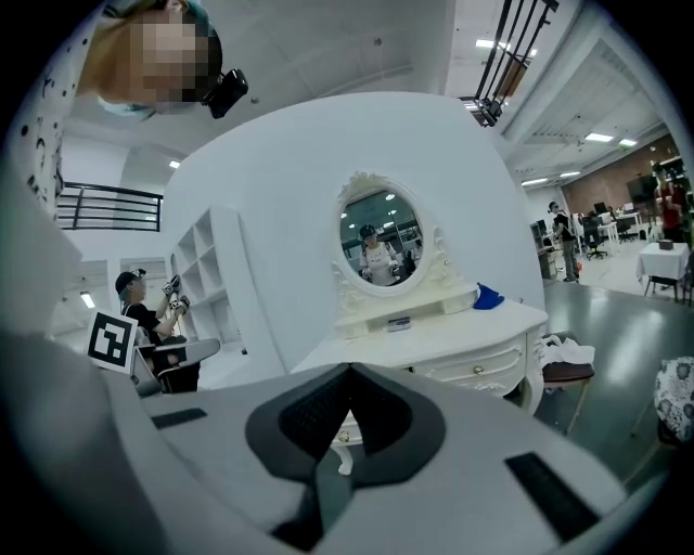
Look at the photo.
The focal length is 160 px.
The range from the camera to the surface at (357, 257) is 92 cm.
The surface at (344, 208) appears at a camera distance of 90 cm.
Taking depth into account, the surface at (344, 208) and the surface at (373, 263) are 36 cm apart.
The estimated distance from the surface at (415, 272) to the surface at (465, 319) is 34 cm.
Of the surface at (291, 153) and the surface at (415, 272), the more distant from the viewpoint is the surface at (291, 153).
